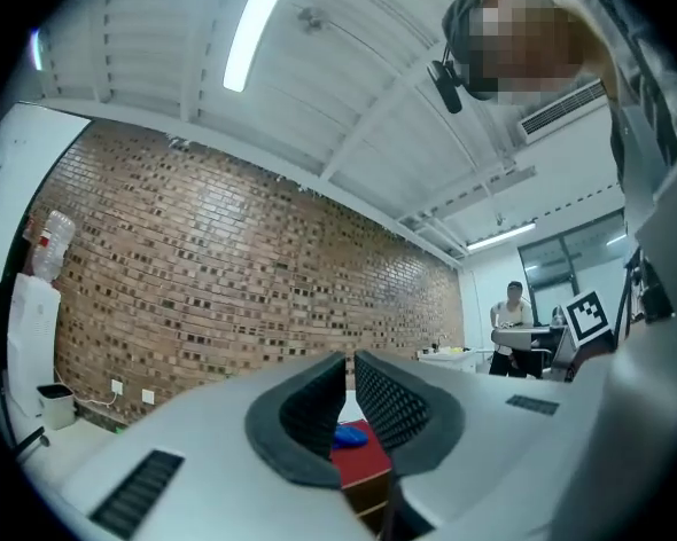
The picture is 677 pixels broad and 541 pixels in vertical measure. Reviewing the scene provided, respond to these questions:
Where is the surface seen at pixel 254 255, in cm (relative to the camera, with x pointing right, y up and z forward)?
(-75.0, 13.4, 147.5)

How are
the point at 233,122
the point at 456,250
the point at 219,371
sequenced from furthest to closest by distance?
the point at 456,250 → the point at 233,122 → the point at 219,371

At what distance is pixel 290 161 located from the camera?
2.15 m

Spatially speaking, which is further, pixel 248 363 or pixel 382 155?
pixel 382 155

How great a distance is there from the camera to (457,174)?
199.1 centimetres

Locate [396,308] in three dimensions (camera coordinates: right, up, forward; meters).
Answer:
(0.795, -0.536, 2.301)

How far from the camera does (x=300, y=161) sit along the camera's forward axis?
2.15 m

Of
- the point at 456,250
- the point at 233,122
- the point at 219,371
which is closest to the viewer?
the point at 219,371

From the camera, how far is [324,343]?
163.1cm

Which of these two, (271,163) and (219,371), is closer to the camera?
(219,371)

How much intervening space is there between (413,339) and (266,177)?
2882 millimetres

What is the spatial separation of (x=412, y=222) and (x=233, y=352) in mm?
3399

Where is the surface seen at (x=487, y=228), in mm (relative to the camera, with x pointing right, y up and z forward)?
(3267, 912, 3036)

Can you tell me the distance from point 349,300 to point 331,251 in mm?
588

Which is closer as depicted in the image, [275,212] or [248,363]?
[248,363]

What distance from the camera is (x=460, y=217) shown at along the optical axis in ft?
9.44

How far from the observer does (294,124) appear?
1.64m

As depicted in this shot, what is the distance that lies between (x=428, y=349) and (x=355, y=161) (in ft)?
9.89

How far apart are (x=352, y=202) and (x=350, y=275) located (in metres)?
1.08

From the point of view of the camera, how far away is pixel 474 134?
137.8 cm

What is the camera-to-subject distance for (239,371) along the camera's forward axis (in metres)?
1.18

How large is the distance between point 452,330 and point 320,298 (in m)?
3.08

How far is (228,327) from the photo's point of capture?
123.0 cm
